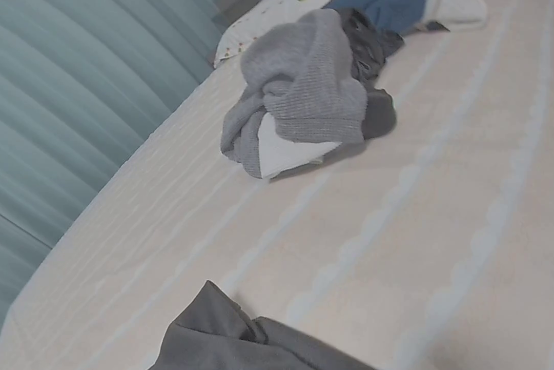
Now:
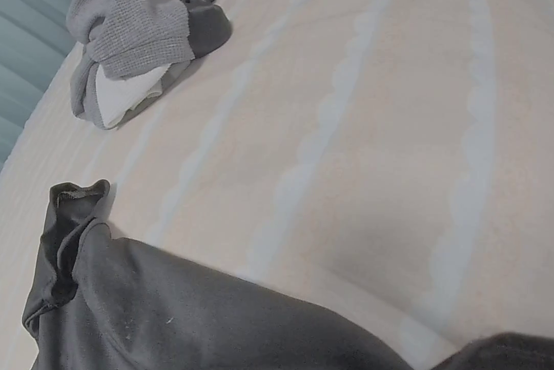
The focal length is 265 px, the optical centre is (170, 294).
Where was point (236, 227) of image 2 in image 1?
[387, 323]
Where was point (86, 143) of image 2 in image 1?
[230, 183]
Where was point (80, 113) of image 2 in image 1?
[227, 150]
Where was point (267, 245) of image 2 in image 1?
[411, 348]
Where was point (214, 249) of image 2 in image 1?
[364, 336]
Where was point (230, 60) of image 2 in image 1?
[396, 156]
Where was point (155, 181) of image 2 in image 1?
[311, 251]
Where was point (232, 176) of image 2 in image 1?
[391, 275]
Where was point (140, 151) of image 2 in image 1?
[296, 215]
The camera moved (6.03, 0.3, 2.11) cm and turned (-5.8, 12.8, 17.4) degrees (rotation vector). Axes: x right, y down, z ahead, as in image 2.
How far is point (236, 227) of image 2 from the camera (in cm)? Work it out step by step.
In image 1: (387, 323)
Lens distortion: too large to triangulate
Depth by eye ≈ 13.4 cm
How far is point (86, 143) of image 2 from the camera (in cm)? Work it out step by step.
In image 1: (230, 183)
Lens distortion: too large to triangulate
Depth by eye ≈ 29.9 cm
